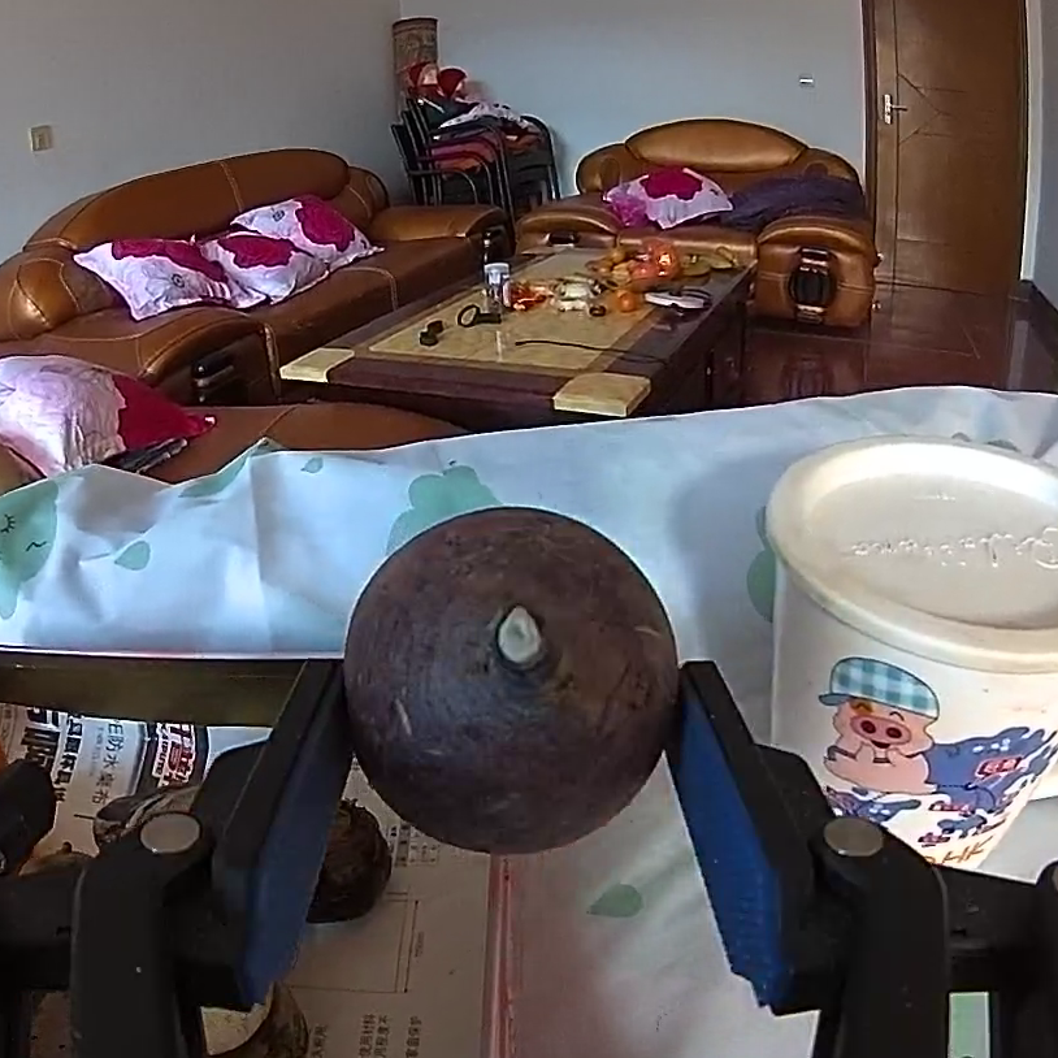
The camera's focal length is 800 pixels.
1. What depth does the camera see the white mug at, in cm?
14.9 cm
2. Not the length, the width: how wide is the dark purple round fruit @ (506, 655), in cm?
4.6 cm
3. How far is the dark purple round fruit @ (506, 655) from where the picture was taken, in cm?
9.5 cm
